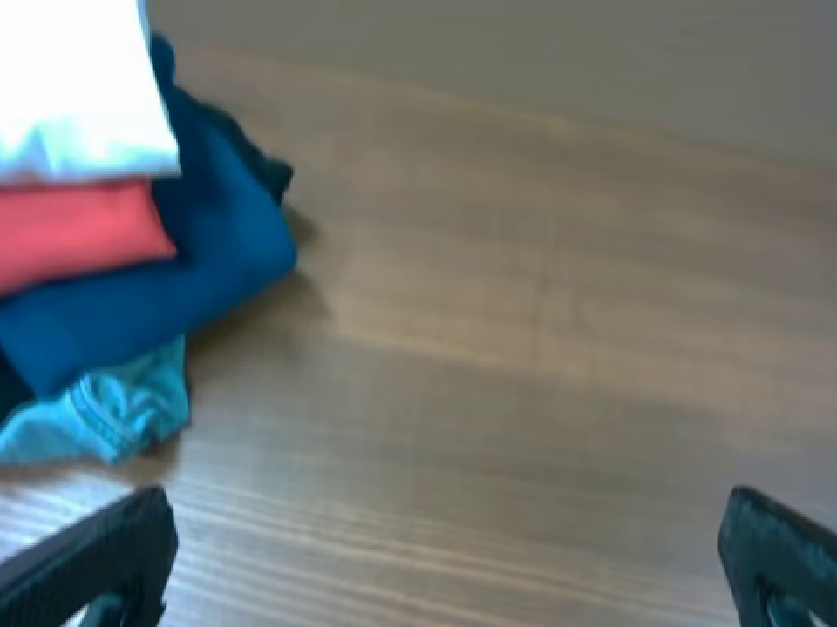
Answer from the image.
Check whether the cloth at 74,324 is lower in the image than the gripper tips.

no

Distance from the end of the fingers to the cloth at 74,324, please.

approximately 11.3 inches

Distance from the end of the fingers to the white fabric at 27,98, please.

approximately 11.6 inches

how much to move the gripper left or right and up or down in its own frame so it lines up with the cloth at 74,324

7.9 inches to the left and 2.5 inches down

